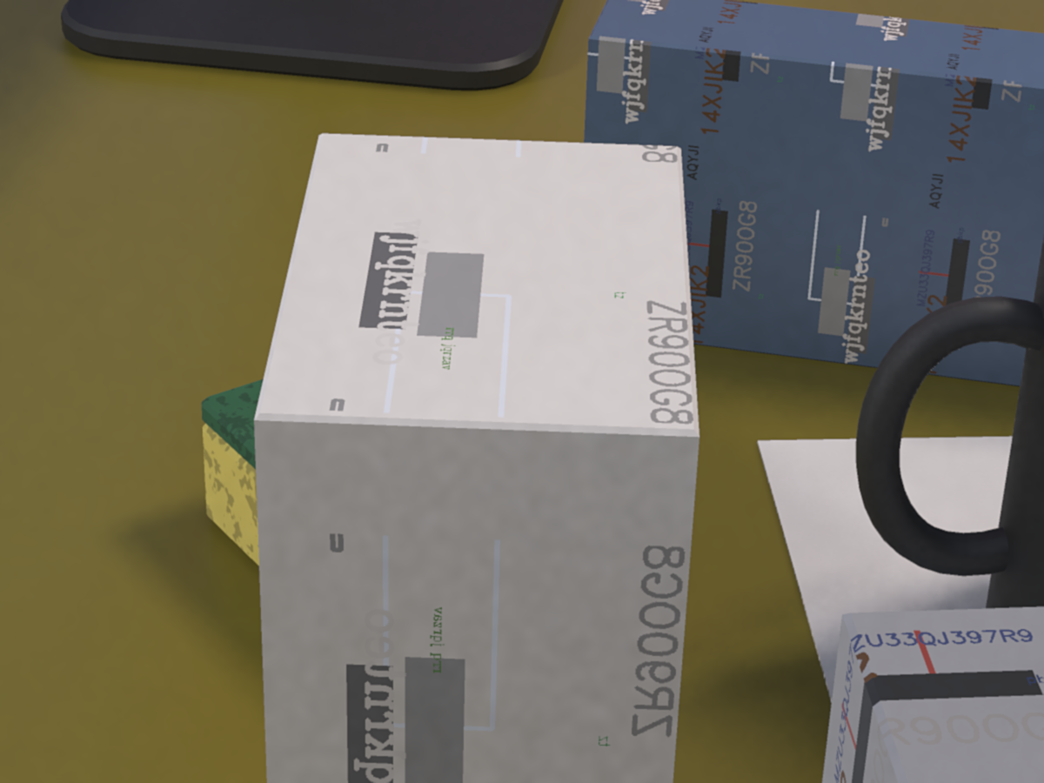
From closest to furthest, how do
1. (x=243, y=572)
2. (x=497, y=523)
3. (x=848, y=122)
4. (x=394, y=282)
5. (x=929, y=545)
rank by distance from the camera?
(x=497, y=523)
(x=394, y=282)
(x=929, y=545)
(x=243, y=572)
(x=848, y=122)

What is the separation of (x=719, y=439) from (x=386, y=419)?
29.5cm

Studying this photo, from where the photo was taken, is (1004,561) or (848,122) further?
(848,122)

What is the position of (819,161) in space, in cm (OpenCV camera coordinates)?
(7.9, -6.1, 65.2)

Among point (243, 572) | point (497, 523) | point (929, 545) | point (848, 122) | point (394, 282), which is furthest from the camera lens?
point (848, 122)

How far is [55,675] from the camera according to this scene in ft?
1.819

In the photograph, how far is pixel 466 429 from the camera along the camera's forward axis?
0.361 meters

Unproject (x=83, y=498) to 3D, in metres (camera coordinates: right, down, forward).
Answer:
(-0.110, 0.027, 0.616)

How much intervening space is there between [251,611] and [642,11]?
201 millimetres

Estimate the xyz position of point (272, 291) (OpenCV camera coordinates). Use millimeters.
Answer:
(-72, -29, 709)

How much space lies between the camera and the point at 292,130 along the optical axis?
0.801 metres

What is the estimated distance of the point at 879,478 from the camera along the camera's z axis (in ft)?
1.781

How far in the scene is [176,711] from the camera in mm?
545

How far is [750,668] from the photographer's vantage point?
1.849 ft

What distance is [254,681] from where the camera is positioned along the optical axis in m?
0.554

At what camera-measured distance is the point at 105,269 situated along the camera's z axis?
0.717 metres

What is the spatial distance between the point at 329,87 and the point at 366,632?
18.64 inches

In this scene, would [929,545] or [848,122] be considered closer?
[929,545]

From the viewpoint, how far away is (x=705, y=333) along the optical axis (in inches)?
27.00

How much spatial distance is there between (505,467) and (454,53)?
0.486m

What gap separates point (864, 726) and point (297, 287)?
147 millimetres

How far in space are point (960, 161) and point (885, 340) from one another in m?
0.058
